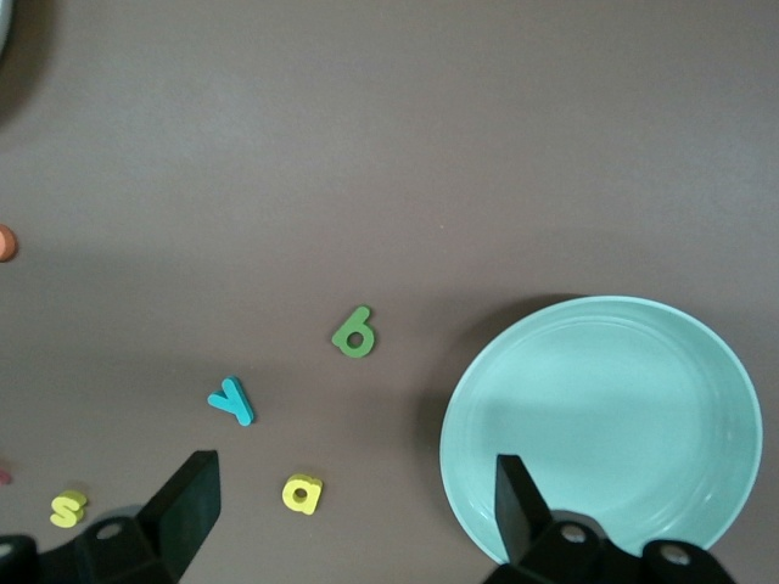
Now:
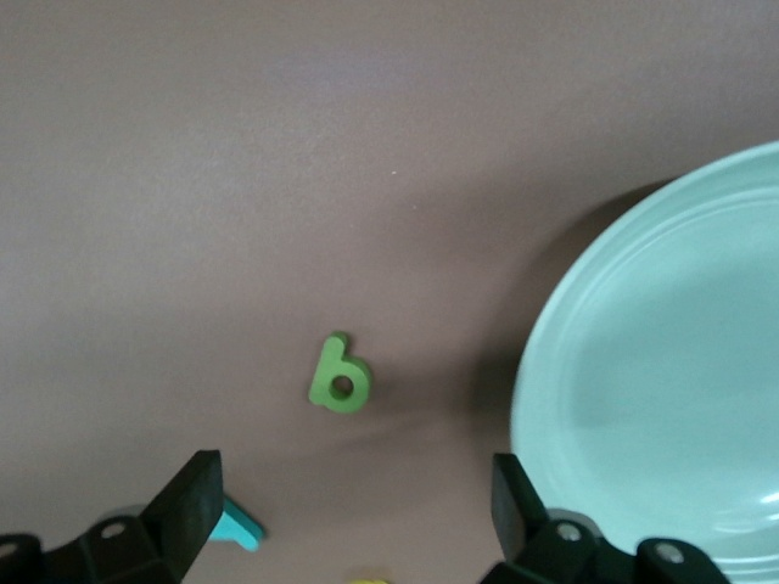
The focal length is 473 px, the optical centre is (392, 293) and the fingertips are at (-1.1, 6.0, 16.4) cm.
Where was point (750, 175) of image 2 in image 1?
[626, 310]
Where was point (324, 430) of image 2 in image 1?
[330, 363]
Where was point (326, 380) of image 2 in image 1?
[347, 332]
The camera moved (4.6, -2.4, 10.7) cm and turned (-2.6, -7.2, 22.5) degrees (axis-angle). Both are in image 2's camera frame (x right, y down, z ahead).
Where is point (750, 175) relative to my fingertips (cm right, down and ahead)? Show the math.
In image 1: (626, 310)
Lens distortion: small
Corrected for the turn = (626, 310) rotated by (2.6, 7.2, -22.5) degrees = (688, 179)
Shift in x = 688 − 750 = -62 px
Pixels from centre = 688 − 392 = 296 px
Depth = (focal length × move right − pixels from centre × move ahead) / shift = (473 × 4.6 − 296 × 10.7) / (-62) = (2175.8 − 3167.2) / (-62) = -991.4 / (-62) = 16.0 cm
Right of the camera ≈ 12.3 cm
Down from the camera ≈ -4.1 cm
From the fingertips = (right, down, depth) − fingertips = (12.3, -4.1, 16.0) − (-1.1, 6.0, 16.4) = (13.4, -10.1, -0.4) cm
Is that point where the fingertips would close? no
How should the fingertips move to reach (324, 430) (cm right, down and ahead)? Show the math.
In image 1: (330, 363)
Lens distortion: small
Corrected for the turn = (330, 363) rotated by (2.6, 7.2, -22.5) degrees = (415, 348)
Shift in x = 415 − 324 = 91 px
Pixels from centre = 415 − 392 = 23 px
Depth = (focal length × move right − pixels from centre × move ahead) / shift = (473 × 4.6 − 23 × 10.7) / 91 = (2175.8 − 246.1) / 91 = 1929.7 / 91 = 21.2 cm
Right of the camera = (x − centre x) × depth / focal length = (324 − 392) × 21.2 / 473 = -3.0 cm
Down from the camera = (y − centre y) × depth / focal length = (430 − 293) × 21.2 / 473 = 6.1 cm
From the fingertips = (right, down, depth) − fingertips = (-3.0, 6.1, 21.2) − (-1.1, 6.0, 16.4) = (-1.9, 0.1, 4.8) cm
Is that point where the fingertips would close? no
